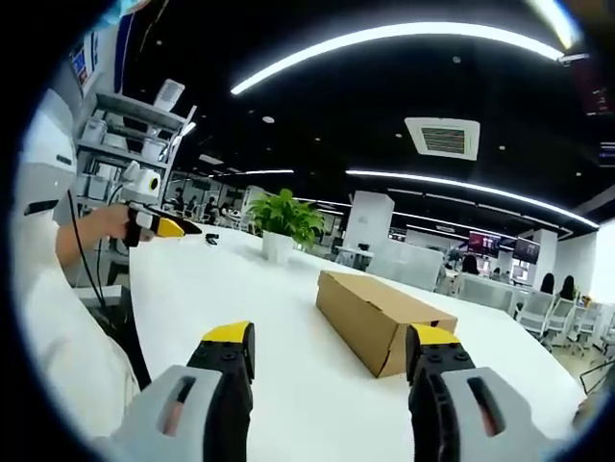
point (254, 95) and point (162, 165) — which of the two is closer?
point (162, 165)

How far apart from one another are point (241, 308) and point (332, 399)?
0.256m

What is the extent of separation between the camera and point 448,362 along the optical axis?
0.060 metres

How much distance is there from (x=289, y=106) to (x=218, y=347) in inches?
127.29

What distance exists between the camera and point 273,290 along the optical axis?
52.4 centimetres

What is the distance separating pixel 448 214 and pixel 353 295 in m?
5.730

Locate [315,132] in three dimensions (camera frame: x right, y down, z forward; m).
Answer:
(-0.141, -1.796, 3.252)

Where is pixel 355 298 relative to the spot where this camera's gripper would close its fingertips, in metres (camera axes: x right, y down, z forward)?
(0.042, 0.055, 0.204)

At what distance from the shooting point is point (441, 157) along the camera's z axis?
9.100 ft

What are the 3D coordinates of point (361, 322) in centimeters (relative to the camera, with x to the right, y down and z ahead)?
(6.1, 14.1, 29.8)

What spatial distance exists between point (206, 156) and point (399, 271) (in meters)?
5.675

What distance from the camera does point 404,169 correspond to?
12.098ft

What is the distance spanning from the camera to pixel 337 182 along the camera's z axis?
540.1cm

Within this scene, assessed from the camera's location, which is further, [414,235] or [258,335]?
[414,235]

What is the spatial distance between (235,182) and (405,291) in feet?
17.886

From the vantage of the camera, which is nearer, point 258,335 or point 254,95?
point 258,335

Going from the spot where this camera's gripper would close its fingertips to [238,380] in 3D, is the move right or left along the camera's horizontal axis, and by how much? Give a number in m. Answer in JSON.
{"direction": "left", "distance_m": 0.044}

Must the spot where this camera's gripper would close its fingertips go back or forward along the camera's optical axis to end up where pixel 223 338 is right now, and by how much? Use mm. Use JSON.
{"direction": "back", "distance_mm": 48}

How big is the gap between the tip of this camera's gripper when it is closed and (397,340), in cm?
15.4

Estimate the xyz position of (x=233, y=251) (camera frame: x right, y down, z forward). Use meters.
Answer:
(-0.426, 0.082, 0.882)

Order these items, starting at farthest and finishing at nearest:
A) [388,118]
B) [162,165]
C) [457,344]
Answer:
[388,118]
[162,165]
[457,344]

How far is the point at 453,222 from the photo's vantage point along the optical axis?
15.841 ft

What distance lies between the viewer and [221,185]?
5120 millimetres

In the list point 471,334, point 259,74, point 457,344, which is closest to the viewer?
point 457,344

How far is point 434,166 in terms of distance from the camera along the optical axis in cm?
315.4

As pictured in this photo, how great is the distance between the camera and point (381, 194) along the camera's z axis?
5495mm

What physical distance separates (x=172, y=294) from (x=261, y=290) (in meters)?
0.244
